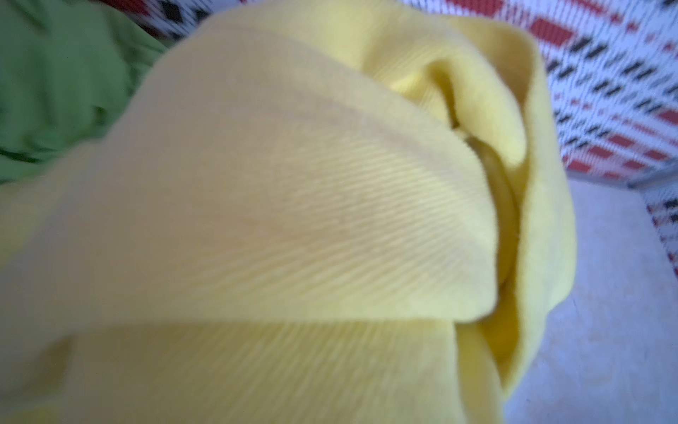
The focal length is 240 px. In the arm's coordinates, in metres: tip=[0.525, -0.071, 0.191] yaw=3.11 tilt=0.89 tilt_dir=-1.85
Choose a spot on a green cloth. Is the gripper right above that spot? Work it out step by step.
Green cloth: pixel (78, 56)
Where the gripper would land: (291, 326)
Error right in the picture ≈ -0.172 m
Error up in the picture ≈ 0.170 m
Picture right, in the arm's axes = (cos(yaw), sin(yaw)) = (cos(3.11), sin(3.11)) = (-1.000, 0.032)
Picture up, in the arm's axes = (-sin(yaw), cos(yaw)) = (-0.032, -1.000)
Move = error right * picture right + error up * picture up = -0.172 * (-1.000, 0.032) + 0.170 * (-0.032, -1.000) = (0.167, -0.176) m
Target = tip + move = (0.525, -0.071) + (0.167, -0.176) = (0.692, -0.247) m
Distance to move = sqrt(0.167^2 + (-0.176)^2) = 0.243 m
Lined up (within 0.02 m)? 0.243 >= 0.02, so no
